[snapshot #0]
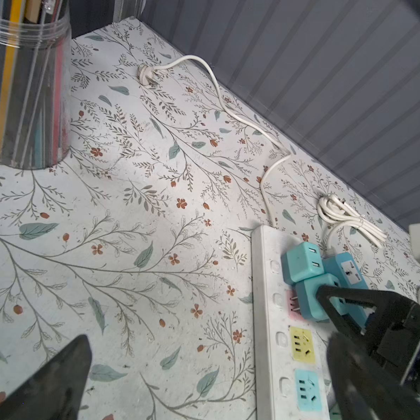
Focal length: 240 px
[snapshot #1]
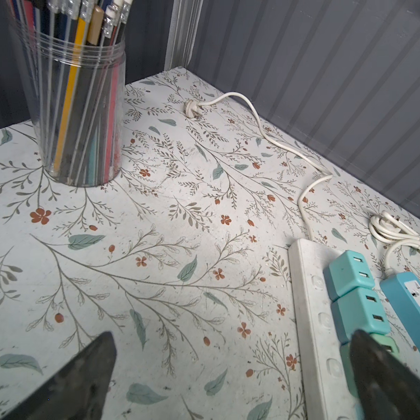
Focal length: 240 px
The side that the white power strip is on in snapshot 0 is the right.
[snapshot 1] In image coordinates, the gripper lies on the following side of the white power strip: left.
